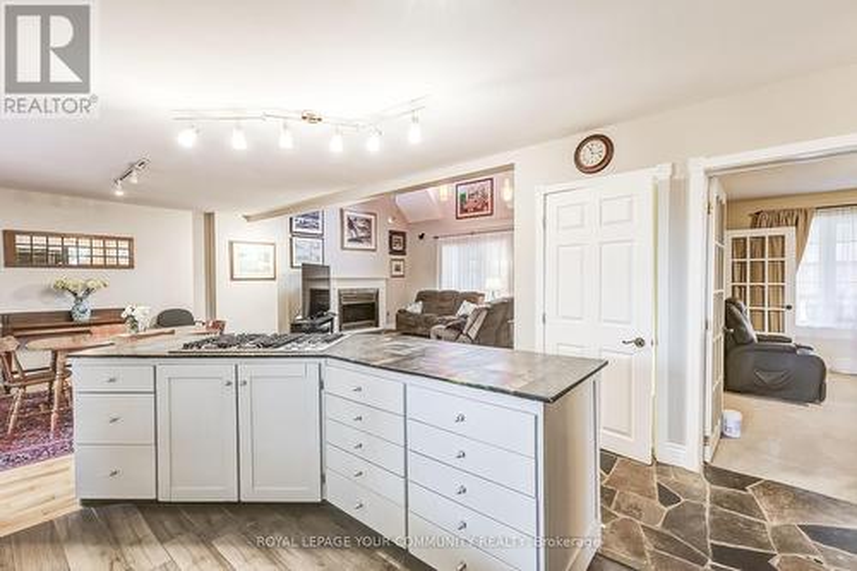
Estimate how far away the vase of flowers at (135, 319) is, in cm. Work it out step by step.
Edges: (121, 316), (150, 316)
Real span ≈ 25.1 cm
Span in the image = 150 − 121 = 29 px
Focal length ≈ 400 px
Depth = focal length × real span / span in the image = 400 × 25.1 / 29 = 346.2 cm
